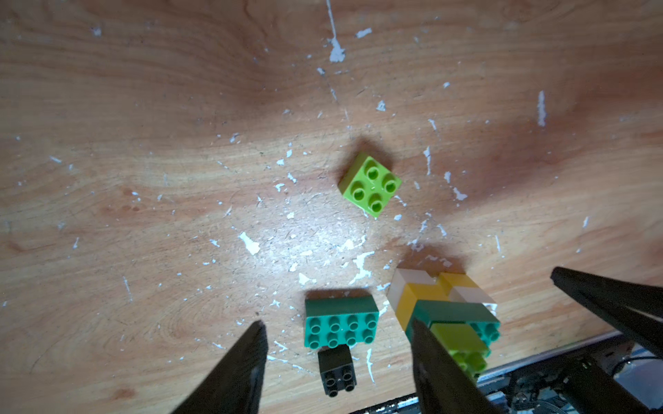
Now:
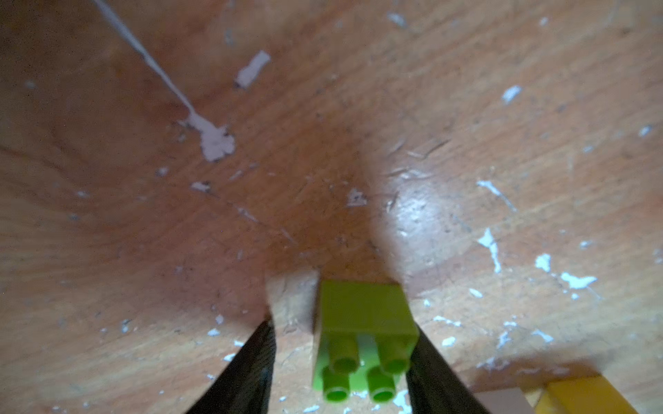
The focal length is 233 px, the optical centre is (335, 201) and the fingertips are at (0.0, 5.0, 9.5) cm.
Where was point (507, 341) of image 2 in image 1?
[425, 227]
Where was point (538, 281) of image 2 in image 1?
[444, 188]
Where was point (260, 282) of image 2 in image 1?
[322, 136]
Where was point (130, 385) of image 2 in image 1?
[203, 189]
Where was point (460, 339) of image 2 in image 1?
[403, 217]
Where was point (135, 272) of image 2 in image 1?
[264, 104]
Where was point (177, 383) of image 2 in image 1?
[235, 198]
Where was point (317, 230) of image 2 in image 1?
[359, 116]
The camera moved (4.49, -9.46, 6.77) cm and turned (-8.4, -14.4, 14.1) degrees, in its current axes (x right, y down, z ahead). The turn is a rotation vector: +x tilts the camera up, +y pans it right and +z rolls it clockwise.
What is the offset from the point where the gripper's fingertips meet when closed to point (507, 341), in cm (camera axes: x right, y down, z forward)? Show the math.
Same point in image 1: (425, 227)
Lens distortion: small
Corrected for the turn = (425, 227) rotated by (8.4, 14.4, -14.1) degrees = (501, 160)
Disparity in y = 160 - 341 = -181 px
Pixels from centre = 160 - 201 = -41 px
Depth = (focal length · move down - pixels from centre · move ahead) / disparity = (233 · (-9.46) - (-41) · 6.77) / (-181) = (-2204.18 - (-277.57)) / (-181) = -1926.61 / (-181) = 10.6 cm
Right of the camera ≈ 7.8 cm
Down from the camera ≈ 6.0 cm
From the fingertips = (right, down, depth) - fingertips = (7.8, 6.0, 10.6) - (0.0, 5.0, 9.5) = (7.8, 1.0, 1.1) cm
Between the fingers? no
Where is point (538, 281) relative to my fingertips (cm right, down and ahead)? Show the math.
Same point in image 1: (444, 188)
Lens distortion: small
Corrected for the turn = (444, 188) rotated by (8.4, 14.4, -14.1) degrees = (518, 108)
Disparity in y = 108 - 281 = -173 px
Pixels from centre = 108 - 201 = -93 px
Depth = (focal length · move down - pixels from centre · move ahead) / disparity = (233 · (-9.46) - (-93) · 6.77) / (-173) = (-2204.18 - (-629.61)) / (-173) = -1574.57 / (-173) = 9.1 cm
Right of the camera = (x - centre x) · depth / focal length = (538 - 335) · 9.1 / 233 = 7.9 cm
Down from the camera = (y - centre y) · depth / focal length = (281 - 201) · 9.1 / 233 = 3.1 cm
From the fingertips = (right, down, depth) - fingertips = (7.9, 3.1, 9.1) - (0.0, 5.0, 9.5) = (7.9, -1.9, -0.4) cm
Between the fingers? no
